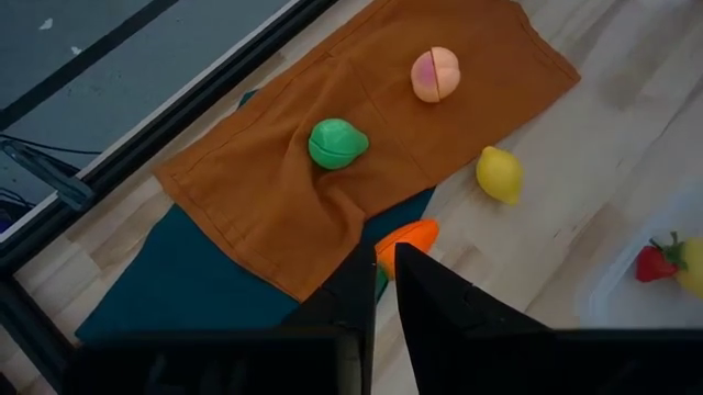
If a push sent the green fruit seen at (337, 143) sliding toward the lemon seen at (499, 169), which direction would it head from the camera's viewpoint, left or right?
Answer: Right
From which side of the photo should a sideways-moving cover start so that the lemon stays visible longer than the green fruit seen at (337, 143), right or left?
Answer: Left
